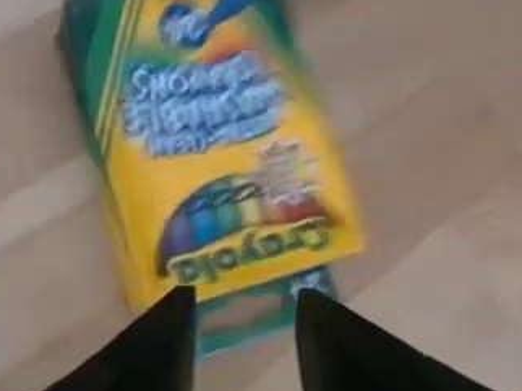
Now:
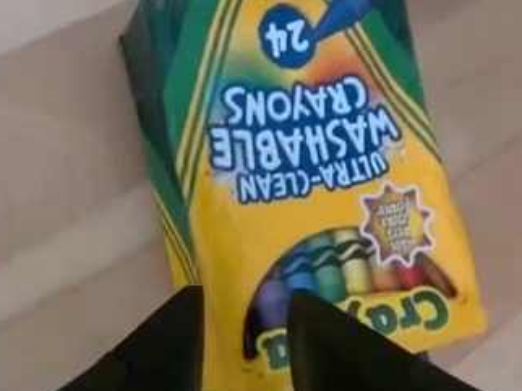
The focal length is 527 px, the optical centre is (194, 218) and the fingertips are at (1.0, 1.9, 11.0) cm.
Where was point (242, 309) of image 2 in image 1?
[155, 241]
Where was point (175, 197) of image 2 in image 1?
[98, 157]
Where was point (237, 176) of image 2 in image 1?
[145, 138]
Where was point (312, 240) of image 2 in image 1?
[212, 185]
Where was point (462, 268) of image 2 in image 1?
[343, 202]
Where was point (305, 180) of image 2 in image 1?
[202, 140]
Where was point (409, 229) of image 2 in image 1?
[295, 174]
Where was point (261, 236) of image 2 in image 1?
[168, 183]
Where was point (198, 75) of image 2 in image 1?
[110, 63]
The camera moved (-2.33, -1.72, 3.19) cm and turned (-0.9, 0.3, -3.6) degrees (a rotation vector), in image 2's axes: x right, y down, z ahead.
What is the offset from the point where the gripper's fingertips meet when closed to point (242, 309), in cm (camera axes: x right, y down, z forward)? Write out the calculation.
Match in image 1: (155, 241)
Lens distortion: small
Corrected for the turn = (155, 241) rotated by (0.9, -0.3, 3.6) degrees = (151, 230)
Disparity in x = 151 - 242 = -91 px
Pixels from centre = 151 - 194 = -43 px
Depth = (focal length * move right - pixels from centre * move ahead) / disparity = (527 * (-2.33) - (-43) * 3.19) / (-91) = (-1227.91 - (-137.17)) / (-91) = -1090.74 / (-91) = 12.0 cm
Right of the camera = (x - centre x) * depth / focal length = (242 - 194) * 12.0 / 527 = 1.1 cm
Down from the camera = (y - centre y) * depth / focal length = (309 - 218) * 12.0 / 527 = 2.1 cm
From the fingertips = (right, down, depth) - fingertips = (1.1, 2.1, 12.0) - (1.0, 1.9, 11.0) = (0.1, 0.2, 1.0) cm
Between the fingers? maybe
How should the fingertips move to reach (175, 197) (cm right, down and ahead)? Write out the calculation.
Match in image 1: (98, 157)
Lens distortion: small
Corrected for the turn = (98, 157) rotated by (0.9, -0.3, 3.6) degrees = (99, 143)
Disparity in x = 99 - 175 = -76 px
Pixels from centre = 99 - 194 = -95 px
Depth = (focal length * move right - pixels from centre * move ahead) / disparity = (527 * (-2.33) - (-95) * 3.19) / (-76) = (-1227.91 - (-303.05)) / (-76) = -924.86 / (-76) = 12.2 cm
Right of the camera = (x - centre x) * depth / focal length = (175 - 194) * 12.2 / 527 = -0.4 cm
Down from the camera = (y - centre y) * depth / focal length = (197 - 218) * 12.2 / 527 = -0.5 cm
From the fingertips = (right, down, depth) - fingertips = (-0.4, -0.5, 12.2) - (1.0, 1.9, 11.0) = (-1.4, -2.4, 1.2) cm
Between the fingers? no
